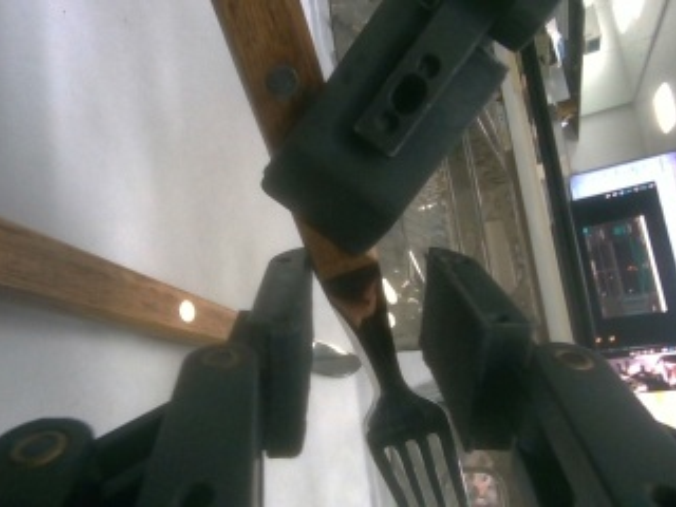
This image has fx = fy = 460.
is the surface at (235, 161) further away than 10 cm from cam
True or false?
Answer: True
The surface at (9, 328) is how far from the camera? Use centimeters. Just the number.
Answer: 10
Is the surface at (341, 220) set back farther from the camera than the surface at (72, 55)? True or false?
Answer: False
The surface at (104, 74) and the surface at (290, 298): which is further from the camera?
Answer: surface at (104, 74)
